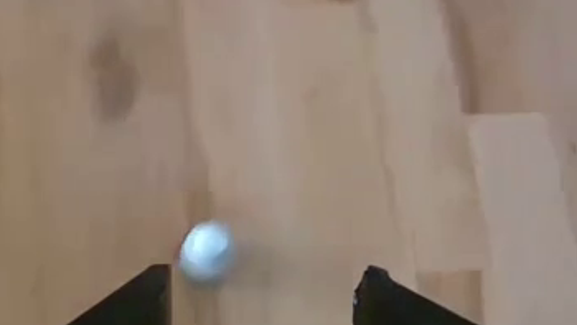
Depth reading at the white cap at pixel 206,249 (meters)?
0.175 meters.

The surface at 440,324 and the surface at 114,40: which of them is farther from the lens?
The surface at 114,40.

What's the depth of the surface at 393,178 in this frame (meters)?
0.257 meters.

When you look at this photo, can you tell me which of the two, the surface at 505,43 or the surface at 162,165, is positioned farther away from the camera that took it?
The surface at 505,43.

Report the depth value at the surface at 490,98. Answer in meters.
0.287 meters.

What depth would a depth sensor at the camera report for the surface at 515,146 (meters)?
0.283 meters.

